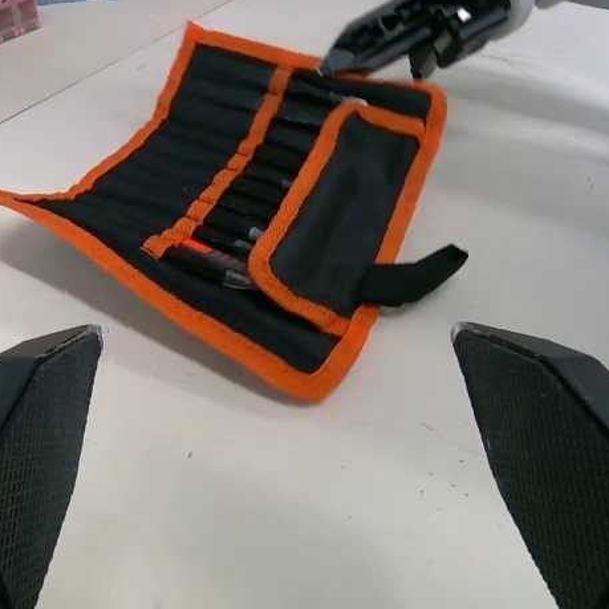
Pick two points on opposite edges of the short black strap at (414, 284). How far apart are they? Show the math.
Actual span ~ 1.7 cm
Endpoints: (409, 262), (418, 300)
Span in pixels = sqrt((418 - 409)**2 + (300 - 262)**2) = 39 px
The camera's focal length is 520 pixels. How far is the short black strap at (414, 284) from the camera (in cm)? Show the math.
Depth = focal length * actual span / span in pixels = 520 * 1.7 / 39 = 22.7 cm
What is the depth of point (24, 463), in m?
0.068
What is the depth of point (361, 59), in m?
0.289
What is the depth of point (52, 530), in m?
0.078
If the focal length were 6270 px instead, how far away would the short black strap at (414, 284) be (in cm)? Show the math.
Depth = focal length * actual span / span in pixels = 6270 * 1.7 / 39 = 273.3 cm
